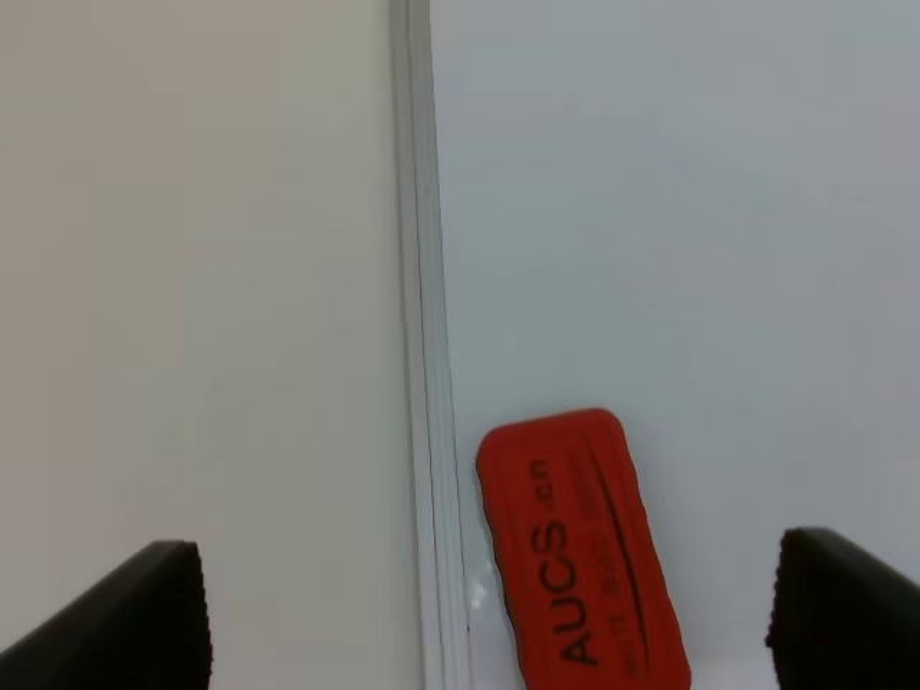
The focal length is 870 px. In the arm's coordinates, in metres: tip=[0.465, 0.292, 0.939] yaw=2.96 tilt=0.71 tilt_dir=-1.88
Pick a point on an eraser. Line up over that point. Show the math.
Eraser: pixel (575, 554)
Where the gripper would land: (413, 601)
Error right in the image ≈ 0.055 m
Error up in the image ≈ 0.014 m
Image right, in the arm's axes = (cos(yaw), sin(yaw)) = (cos(2.96), sin(2.96)) = (-0.984, 0.181)
Image up, in the arm's axes = (-sin(yaw), cos(yaw)) = (-0.181, -0.984)
Move = error right × image right + error up × image up = 0.055 × (-0.984, 0.181) + 0.014 × (-0.181, -0.984) = (-0.057, -0.004) m
New position = tip + move = (0.465, 0.292) + (-0.057, -0.004) = (0.408, 0.288) m
Distance to move = √((-0.057)² + (-0.004)²) = 0.057 m
Lined up already (within 0.02 m)? 0.057 ≥ 0.02, so no
